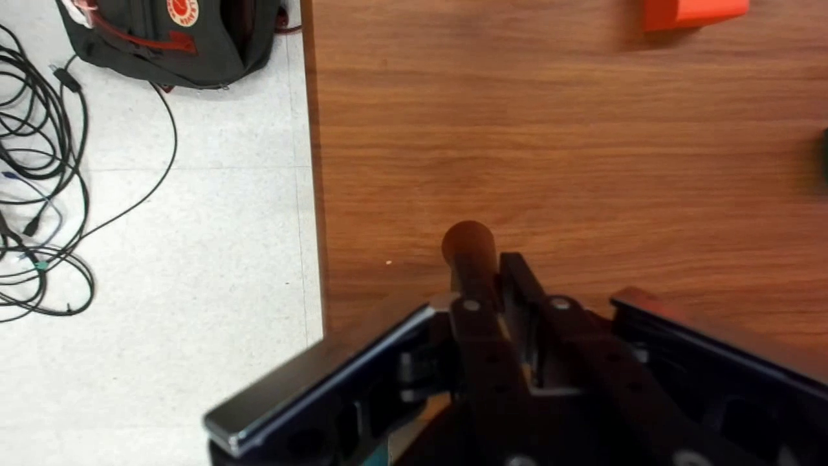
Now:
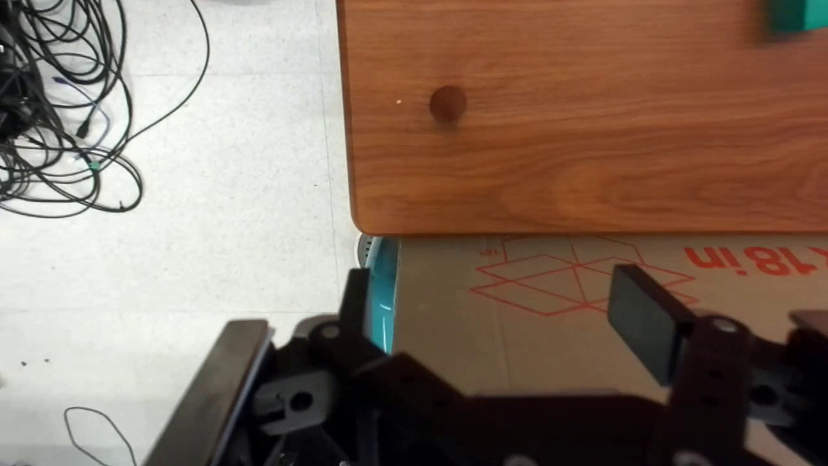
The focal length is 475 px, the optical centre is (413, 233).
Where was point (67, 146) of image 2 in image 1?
[12, 245]
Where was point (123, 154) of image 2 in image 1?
[75, 252]
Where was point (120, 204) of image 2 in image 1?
[68, 307]
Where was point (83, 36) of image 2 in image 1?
[40, 130]
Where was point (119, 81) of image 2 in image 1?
[76, 176]
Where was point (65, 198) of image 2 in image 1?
[3, 301]
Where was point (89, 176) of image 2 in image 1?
[34, 276]
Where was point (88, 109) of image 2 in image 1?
[39, 205]
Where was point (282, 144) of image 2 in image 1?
[252, 240]
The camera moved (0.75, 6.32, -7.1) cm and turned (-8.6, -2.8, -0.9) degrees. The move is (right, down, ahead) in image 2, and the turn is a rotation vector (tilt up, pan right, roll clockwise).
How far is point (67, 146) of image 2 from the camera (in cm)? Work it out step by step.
In image 1: (12, 245)
Lens distortion: small
With the camera's turn undone = (12, 245) rotated by (8.6, 2.8, 0.9) degrees = (48, 168)
Disparity in y = 168 - 146 = 22 px
Pixels from centre = 168 - 233 = -65 px
Depth = (focal length × move down - pixels from centre × move ahead) / disparity = (475 × 6.32 - (-65) × (-7.1)) / 22 = (3002 - 461.5) / 22 = 2540.5 / 22 = 115.5 cm
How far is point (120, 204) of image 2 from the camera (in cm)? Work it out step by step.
In image 1: (68, 307)
Lens distortion: small
With the camera's turn undone = (68, 307) rotated by (8.6, 2.8, 0.9) degrees = (105, 229)
Disparity in y = 229 - 204 = 25 px
Pixels from centre = 229 - 233 = -4 px
Depth = (focal length × move down - pixels from centre × move ahead) / disparity = (475 × 6.32 - (-4) × (-7.1)) / 25 = (3002 - 28.4) / 25 = 2973.6 / 25 = 118.9 cm
